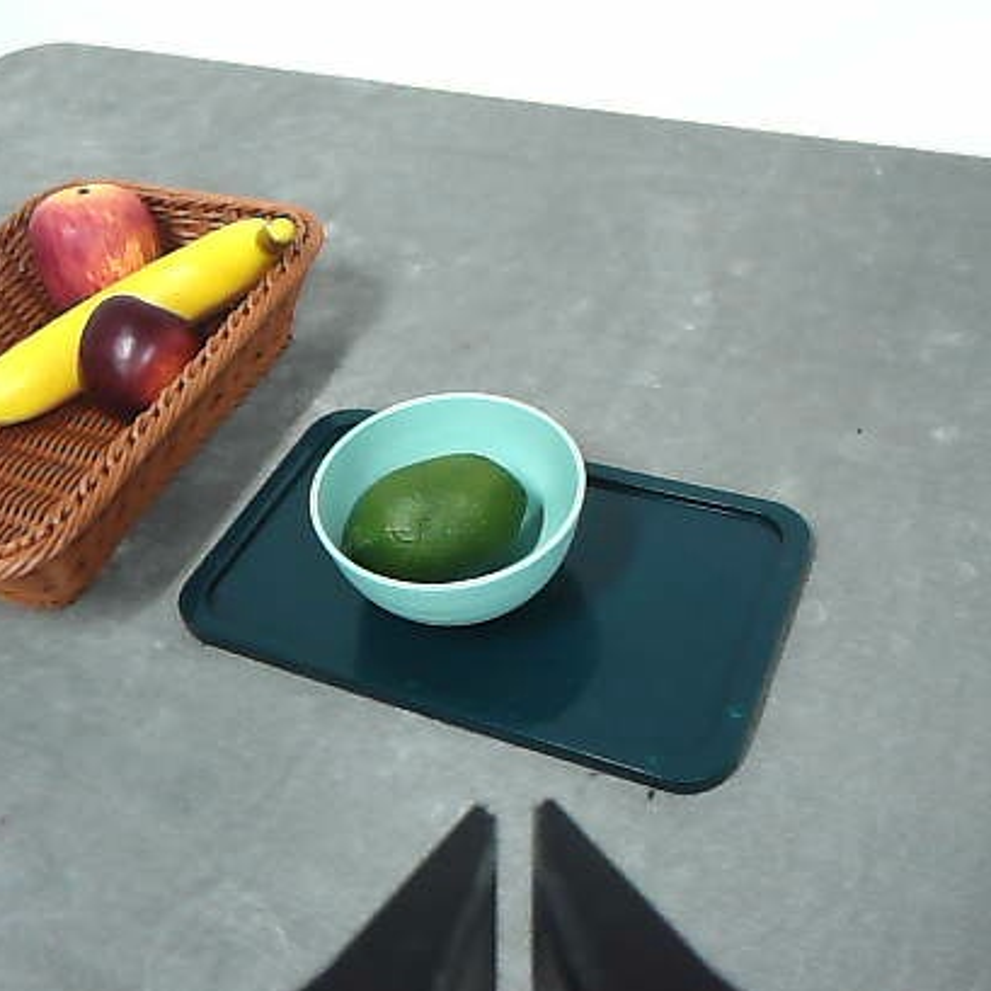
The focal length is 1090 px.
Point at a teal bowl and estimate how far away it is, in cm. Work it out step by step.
Location: (502, 430)
Opposite edges: (311, 508), (580, 508)
Size in the image = 580 - 311 = 269 px
True size ≈ 11.5 cm
Depth = focal length · true size / size in the image = 1090 · 11.5 / 269 = 46.6 cm
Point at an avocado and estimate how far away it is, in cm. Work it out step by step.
Location: (437, 519)
Opposite edges: (350, 517), (522, 517)
Size in the image = 522 - 350 = 172 px
True size ≈ 7.5 cm
Depth = focal length · true size / size in the image = 1090 · 7.5 / 172 = 47.5 cm
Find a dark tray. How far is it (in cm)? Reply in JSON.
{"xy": [631, 672], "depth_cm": 47.0}
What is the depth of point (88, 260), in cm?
60.9
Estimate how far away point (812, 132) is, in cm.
77.0
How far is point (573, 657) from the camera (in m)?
0.477
